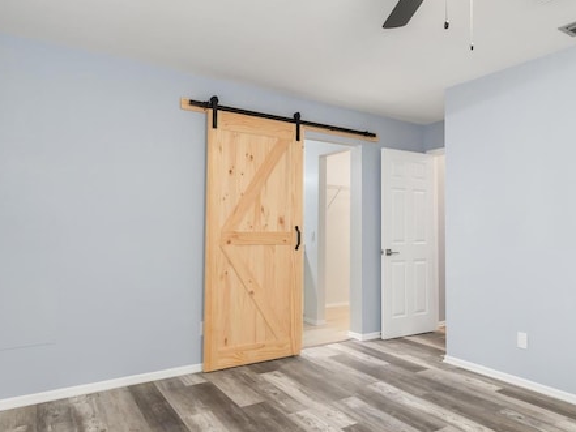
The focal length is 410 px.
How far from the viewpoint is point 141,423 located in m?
2.55

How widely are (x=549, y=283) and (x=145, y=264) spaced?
312 cm

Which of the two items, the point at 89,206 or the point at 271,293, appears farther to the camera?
the point at 271,293

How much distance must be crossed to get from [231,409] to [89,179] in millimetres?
1976

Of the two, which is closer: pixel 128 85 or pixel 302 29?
pixel 302 29

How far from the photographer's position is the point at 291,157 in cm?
403

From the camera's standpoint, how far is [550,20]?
2562 millimetres

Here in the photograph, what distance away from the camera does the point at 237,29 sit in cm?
285

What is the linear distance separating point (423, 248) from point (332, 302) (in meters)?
2.41

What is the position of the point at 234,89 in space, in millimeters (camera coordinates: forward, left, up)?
(3821, 475, 1149)

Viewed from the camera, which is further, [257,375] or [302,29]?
[257,375]

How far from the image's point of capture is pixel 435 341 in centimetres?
437

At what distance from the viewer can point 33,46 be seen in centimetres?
309

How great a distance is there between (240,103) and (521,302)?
9.66ft

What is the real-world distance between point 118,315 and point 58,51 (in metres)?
2.00

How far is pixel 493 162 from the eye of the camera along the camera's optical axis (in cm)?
339

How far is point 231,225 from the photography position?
3691 mm

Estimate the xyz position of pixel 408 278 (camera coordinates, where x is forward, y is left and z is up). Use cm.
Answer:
(459, -139, -73)

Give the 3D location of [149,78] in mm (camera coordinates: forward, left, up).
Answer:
(3467, 1113, 1110)

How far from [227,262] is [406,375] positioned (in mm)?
1810

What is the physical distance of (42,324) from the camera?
9.75 ft
